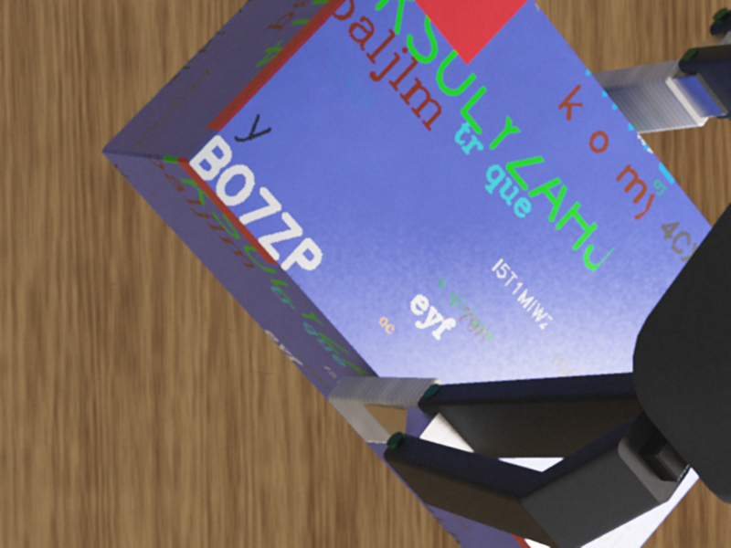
Check the photo: how much farther is the point at x=630, y=295 than the point at x=683, y=400, in inches? Answer in a sentence. With the point at x=683, y=400 set to zero depth, the point at x=630, y=295 sits at 5.7 in.
how far away is the point at x=511, y=17 from the camera in this shot
(Unit: inches) Tell me briefly. The depth at the point at x=511, y=17 is 22.0 in.
how far apart the point at x=620, y=149 and the point at x=683, y=400
(Unit: inches) Answer in a sentence. The point at x=683, y=400 lies at a distance from the point at x=620, y=149 of about 5.9 in.
